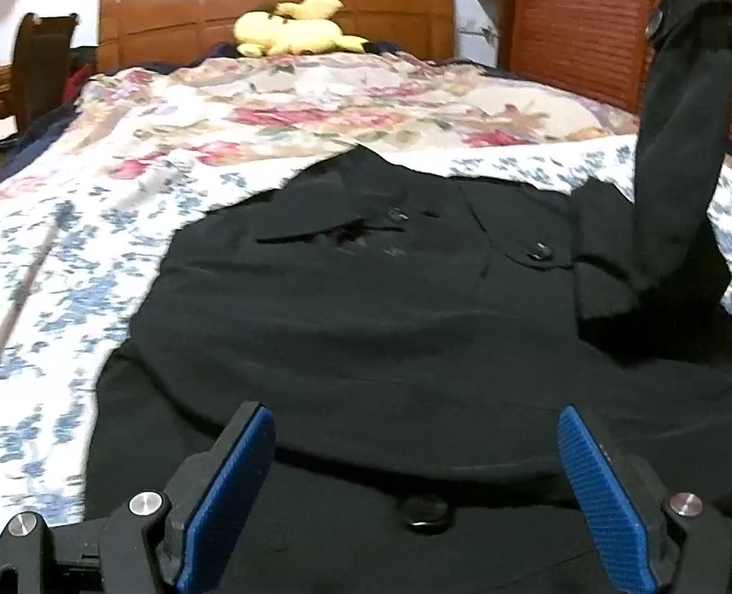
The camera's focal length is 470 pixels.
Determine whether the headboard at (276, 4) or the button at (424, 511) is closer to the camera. The closer one is the button.
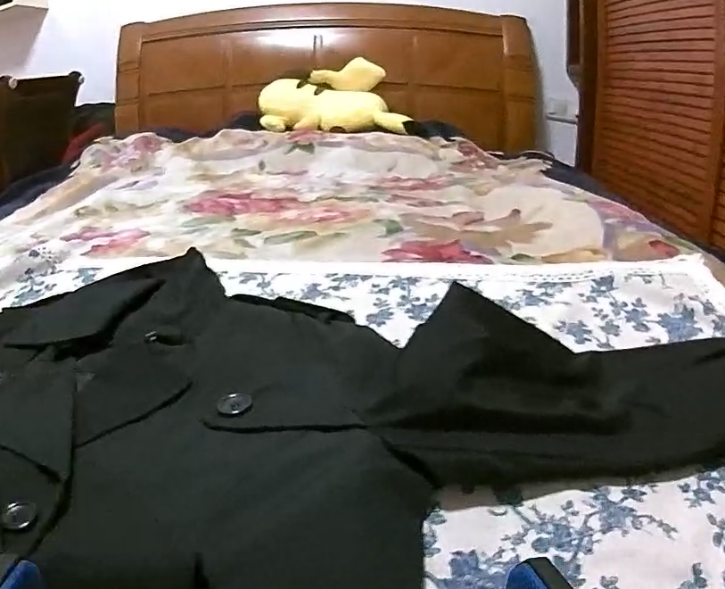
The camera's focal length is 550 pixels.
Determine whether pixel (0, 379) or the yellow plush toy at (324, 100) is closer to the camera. The closer one is pixel (0, 379).
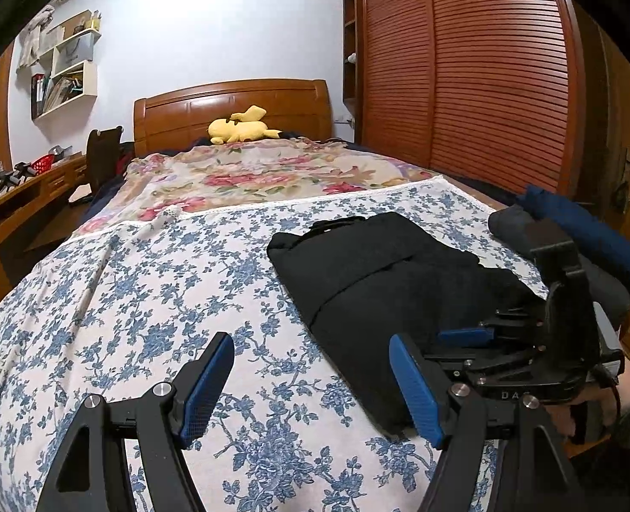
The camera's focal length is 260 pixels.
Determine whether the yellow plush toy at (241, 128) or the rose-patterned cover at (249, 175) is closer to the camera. The closer one is the rose-patterned cover.
